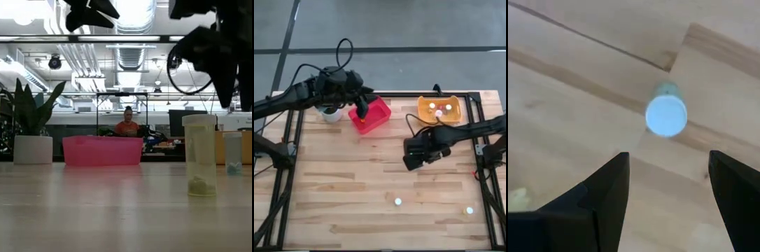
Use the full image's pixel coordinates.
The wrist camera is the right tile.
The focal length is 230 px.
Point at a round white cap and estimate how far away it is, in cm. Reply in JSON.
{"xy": [666, 116], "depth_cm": 14.1}
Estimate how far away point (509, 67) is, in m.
0.201
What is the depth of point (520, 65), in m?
0.200
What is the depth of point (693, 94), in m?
0.197
